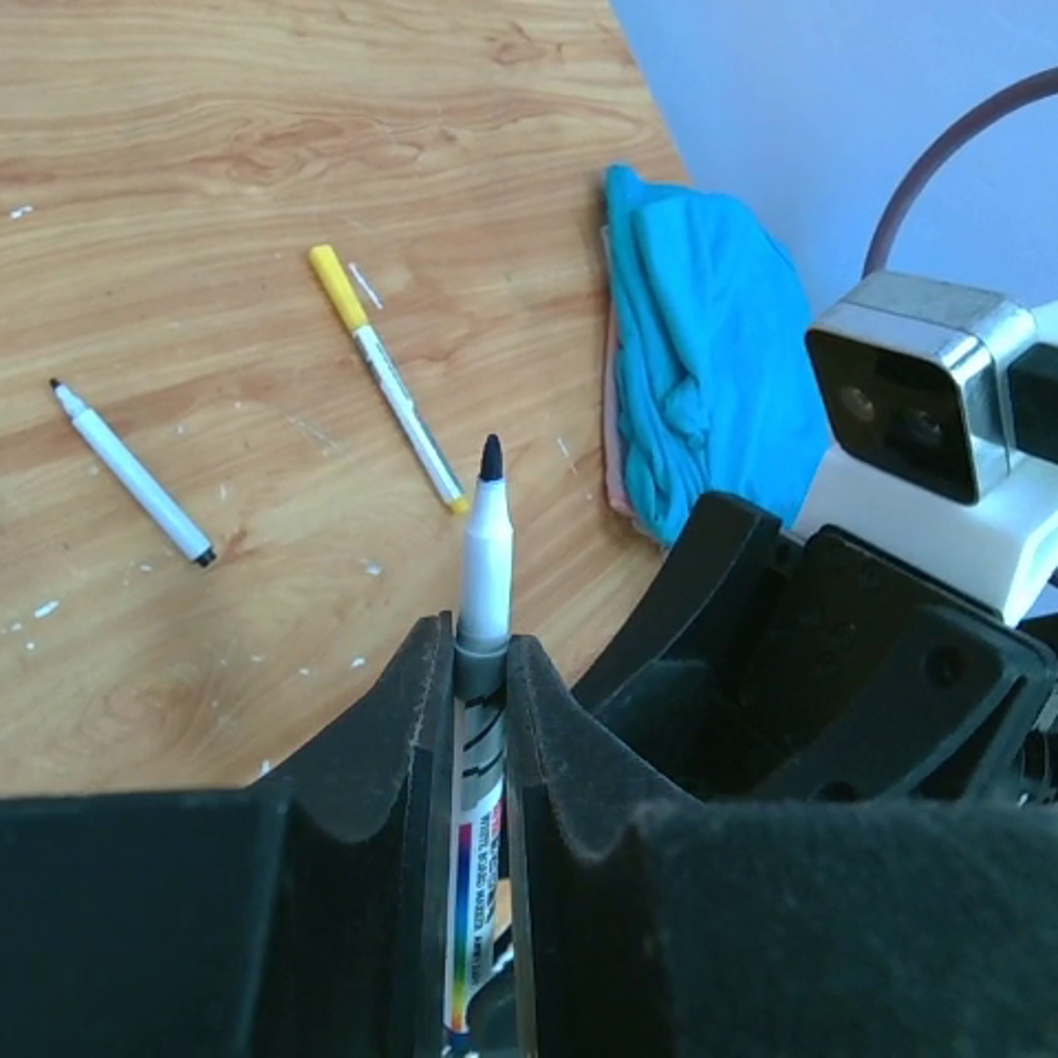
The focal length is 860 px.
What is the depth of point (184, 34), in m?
0.392
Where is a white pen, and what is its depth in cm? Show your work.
Position in the image: (111, 450)
Edges: (51, 380), (210, 563)
Size in pixels = sqrt((210 - 51)^2 + (563 - 380)^2) = 242 px
Actual size ≈ 8.7 cm
Distance from the camera = focal length * actual size / size in pixels = 860 * 8.7 / 242 = 30.9 cm
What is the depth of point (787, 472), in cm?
59.6
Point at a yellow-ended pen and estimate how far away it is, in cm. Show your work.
Position in the image: (327, 265)
Edges: (318, 248), (459, 512)
Size in pixels = sqrt((459 - 318)^2 + (512 - 248)^2) = 299 px
Actual size ≈ 14.0 cm
Distance from the camera = focal length * actual size / size in pixels = 860 * 14.0 / 299 = 40.3 cm
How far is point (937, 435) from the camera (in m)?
0.176
